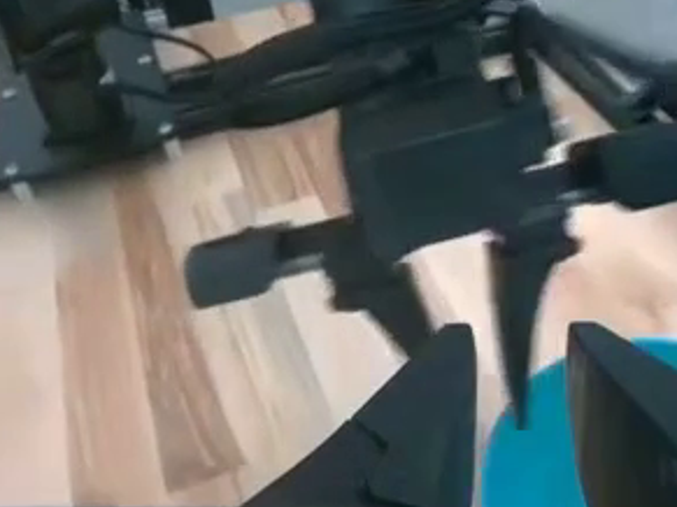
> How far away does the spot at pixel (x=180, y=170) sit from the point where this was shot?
I'd estimate 22.5 inches.
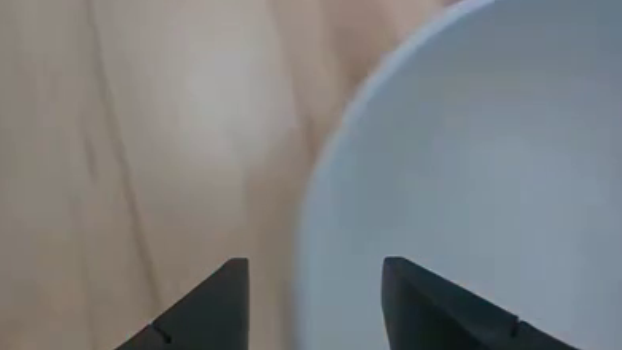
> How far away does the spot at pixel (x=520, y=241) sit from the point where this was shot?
I'd estimate 7.4 inches.
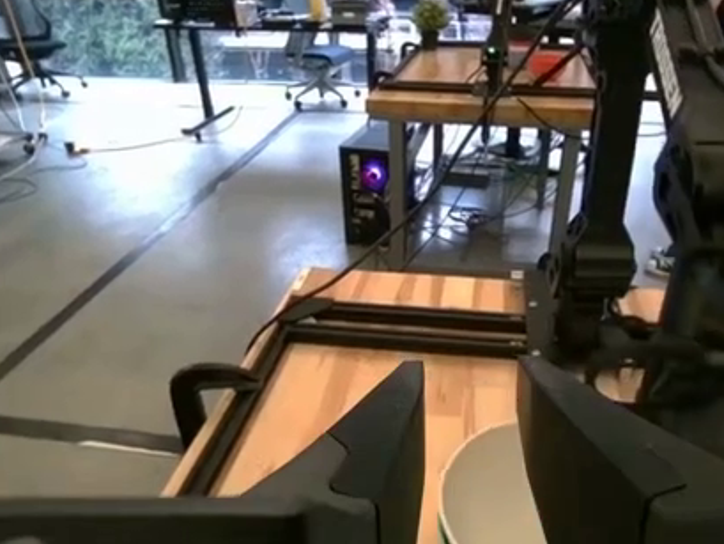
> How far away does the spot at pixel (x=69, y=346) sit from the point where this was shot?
I'd estimate 87.3 inches.
